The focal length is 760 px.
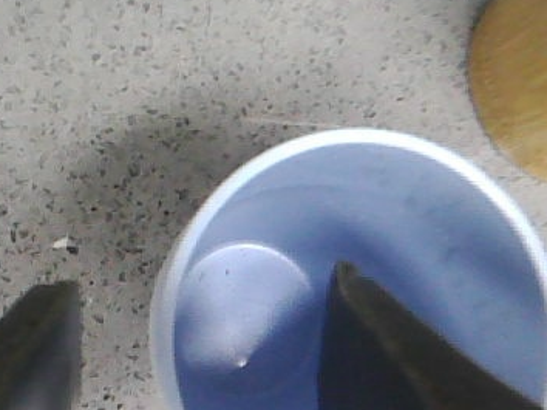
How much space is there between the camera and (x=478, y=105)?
0.271 metres

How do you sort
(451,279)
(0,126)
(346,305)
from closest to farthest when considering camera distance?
(346,305) → (451,279) → (0,126)

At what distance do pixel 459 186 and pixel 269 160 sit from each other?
3.7cm

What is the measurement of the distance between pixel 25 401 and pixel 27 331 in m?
0.011

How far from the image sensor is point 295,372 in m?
0.238

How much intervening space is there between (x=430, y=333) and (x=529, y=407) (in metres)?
0.018

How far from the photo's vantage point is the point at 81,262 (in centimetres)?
23.3

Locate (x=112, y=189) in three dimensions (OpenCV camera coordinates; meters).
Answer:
(-0.051, -0.005, 0.239)

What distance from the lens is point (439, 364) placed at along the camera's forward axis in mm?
93

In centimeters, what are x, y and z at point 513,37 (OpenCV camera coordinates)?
(7.7, -5.4, 24.9)

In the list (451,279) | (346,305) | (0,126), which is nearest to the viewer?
(346,305)

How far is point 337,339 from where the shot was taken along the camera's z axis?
11.4 centimetres

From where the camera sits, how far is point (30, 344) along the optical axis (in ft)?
0.304

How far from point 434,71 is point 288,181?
0.368 feet

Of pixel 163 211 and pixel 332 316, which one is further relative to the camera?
pixel 163 211

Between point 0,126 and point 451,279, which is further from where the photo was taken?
point 0,126

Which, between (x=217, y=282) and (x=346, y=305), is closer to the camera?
(x=346, y=305)

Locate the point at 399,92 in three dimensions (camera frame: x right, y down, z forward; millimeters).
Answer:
(44, -39, 268)

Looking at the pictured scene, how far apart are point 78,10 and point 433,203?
14.1cm

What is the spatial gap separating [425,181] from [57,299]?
0.082 metres

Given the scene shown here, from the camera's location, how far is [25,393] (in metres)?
0.087

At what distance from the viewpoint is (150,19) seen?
0.248 m

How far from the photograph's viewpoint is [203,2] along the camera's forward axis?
0.832ft
